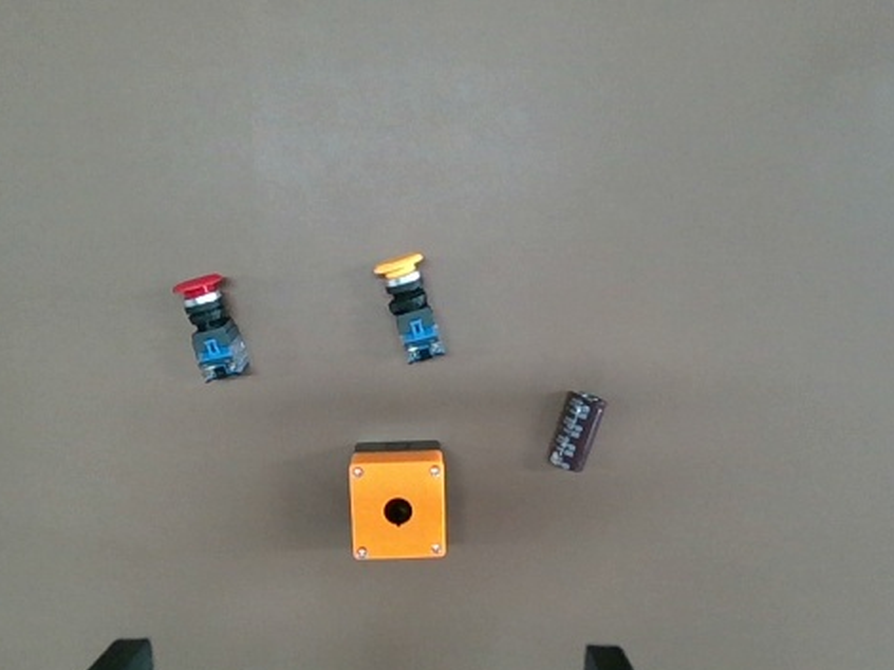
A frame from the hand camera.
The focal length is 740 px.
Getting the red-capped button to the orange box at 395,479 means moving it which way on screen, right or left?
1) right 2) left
1
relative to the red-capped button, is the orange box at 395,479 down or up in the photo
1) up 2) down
2
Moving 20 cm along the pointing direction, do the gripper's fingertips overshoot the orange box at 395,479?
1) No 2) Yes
1
